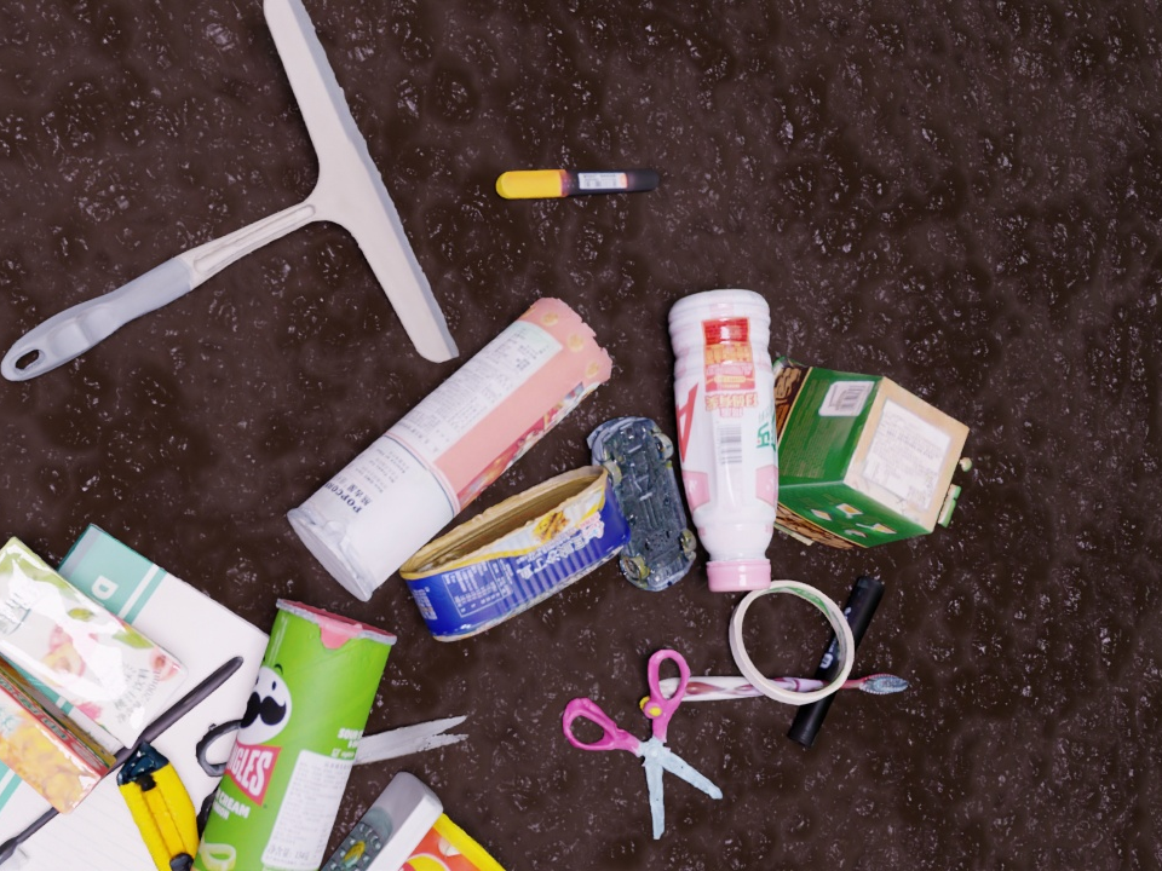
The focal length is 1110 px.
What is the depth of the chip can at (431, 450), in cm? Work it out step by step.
Edges: (321, 562), (586, 323)
Real span across the view: about 22.1 cm
Span in the image = sqrt((586 - 321)^2 + (562 - 323)^2) = 357 px
Depth = focal length * real span / span in the image = 1110 * 22.1 / 357 = 68.7 cm
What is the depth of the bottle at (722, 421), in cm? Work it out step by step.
Edges: (716, 289), (735, 591)
Real span across the view: about 20.2 cm
Span in the image = sqrt((735 - 716)^2 + (591 - 289)^2) = 303 px
Depth = focal length * real span / span in the image = 1110 * 20.2 / 303 = 74.0 cm
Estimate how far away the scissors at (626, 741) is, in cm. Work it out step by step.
Edges: (575, 698), (657, 839)
Real span across the view: about 11.0 cm
Span in the image = sqrt((657 - 575)^2 + (839 - 698)^2) = 163 px
Depth = focal length * real span / span in the image = 1110 * 11.0 / 163 = 74.9 cm
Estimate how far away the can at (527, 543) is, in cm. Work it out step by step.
Edges: (415, 604), (618, 499)
Real span across the view: about 14.4 cm
Span in the image = sqrt((618 - 415)^2 + (604 - 499)^2) = 229 px
Depth = focal length * real span / span in the image = 1110 * 14.4 / 229 = 69.8 cm
